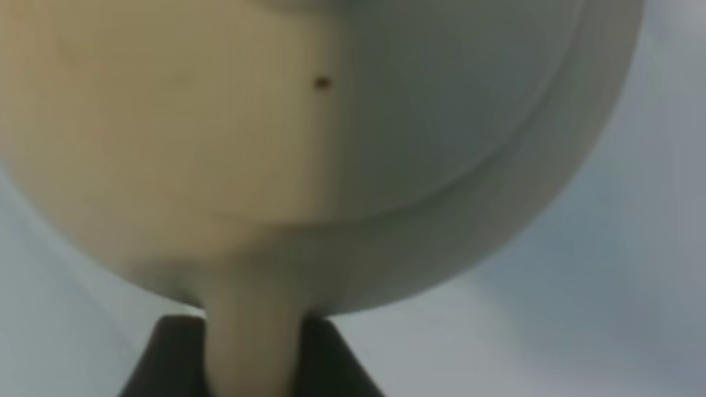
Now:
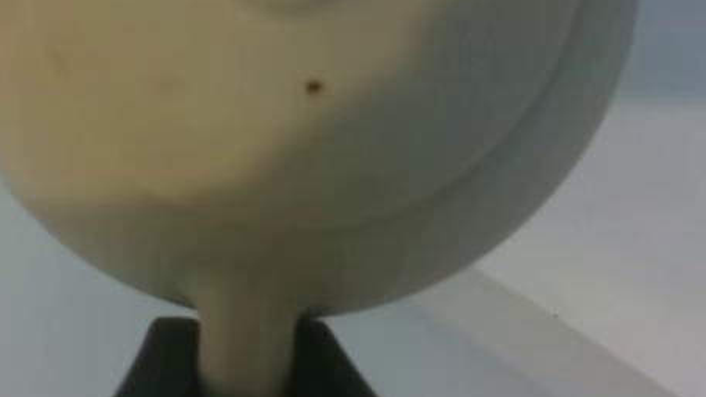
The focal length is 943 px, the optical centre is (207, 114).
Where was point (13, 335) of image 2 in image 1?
out of view
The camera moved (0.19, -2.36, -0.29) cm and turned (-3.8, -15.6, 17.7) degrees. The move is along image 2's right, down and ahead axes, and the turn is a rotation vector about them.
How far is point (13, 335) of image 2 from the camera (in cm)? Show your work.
In image 1: out of view, so can't triangulate
Depth: about 33.1 cm
